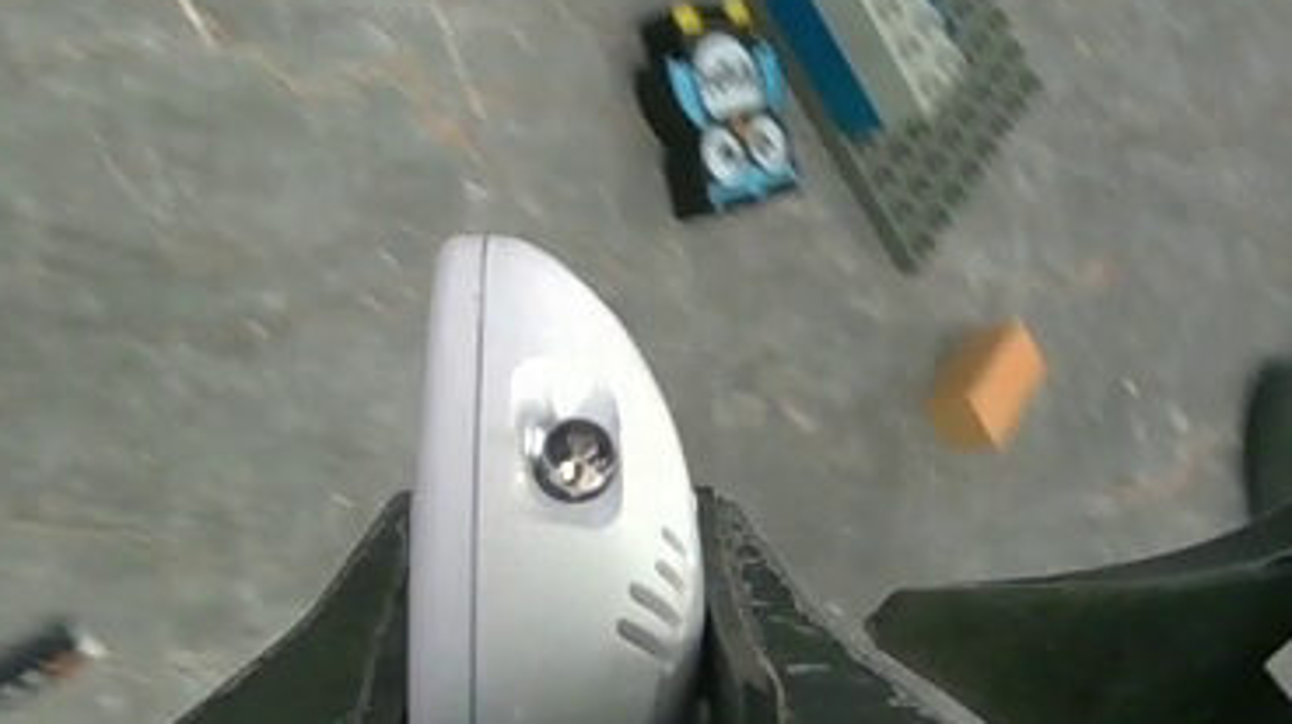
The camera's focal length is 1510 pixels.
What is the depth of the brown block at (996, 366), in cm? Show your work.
Actual size ≈ 5.7 cm
Edge pixels: (952, 445), (1021, 323)
Size in the image = √((1021 - 952)² + (445 - 323)²) = 140 px
Distance = focal length × actual size / size in the image = 1510 × 5.7 / 140 = 61.5 cm
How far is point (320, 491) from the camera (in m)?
0.410
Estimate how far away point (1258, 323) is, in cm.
79.0
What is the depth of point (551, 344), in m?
0.106
